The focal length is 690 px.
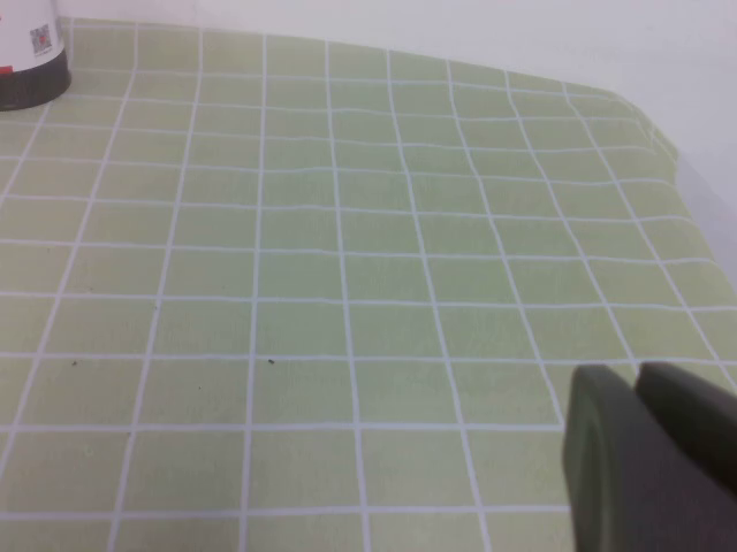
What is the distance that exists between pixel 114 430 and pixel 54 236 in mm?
137

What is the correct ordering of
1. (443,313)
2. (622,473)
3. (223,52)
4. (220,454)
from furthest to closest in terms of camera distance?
(223,52)
(443,313)
(220,454)
(622,473)

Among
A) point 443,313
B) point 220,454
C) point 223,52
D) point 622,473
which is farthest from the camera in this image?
point 223,52

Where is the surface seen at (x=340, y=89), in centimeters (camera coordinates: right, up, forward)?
(-1.4, 14.8, 52.6)

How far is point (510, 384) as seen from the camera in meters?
0.35

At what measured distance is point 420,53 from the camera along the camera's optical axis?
0.55m

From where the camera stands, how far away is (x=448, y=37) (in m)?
0.54

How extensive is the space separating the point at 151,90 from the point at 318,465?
12.85 inches

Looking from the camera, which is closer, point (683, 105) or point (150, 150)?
point (150, 150)

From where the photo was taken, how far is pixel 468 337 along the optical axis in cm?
36.7

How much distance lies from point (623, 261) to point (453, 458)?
7.58 inches

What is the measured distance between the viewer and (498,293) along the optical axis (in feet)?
1.29

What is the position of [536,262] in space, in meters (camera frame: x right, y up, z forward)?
(0.107, 0.013, 0.418)

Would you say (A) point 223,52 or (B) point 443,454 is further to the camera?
(A) point 223,52

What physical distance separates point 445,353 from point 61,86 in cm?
32.9

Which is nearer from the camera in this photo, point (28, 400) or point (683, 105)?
point (28, 400)

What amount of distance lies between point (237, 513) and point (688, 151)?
50.2cm

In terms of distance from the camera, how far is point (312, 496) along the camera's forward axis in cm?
28.9

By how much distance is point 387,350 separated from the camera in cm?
35.3

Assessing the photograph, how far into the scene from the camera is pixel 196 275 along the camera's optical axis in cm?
37.4

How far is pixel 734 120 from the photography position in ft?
1.89

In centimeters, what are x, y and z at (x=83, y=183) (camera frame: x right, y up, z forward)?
(-16.5, 6.0, 42.0)

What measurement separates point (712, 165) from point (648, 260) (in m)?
0.23
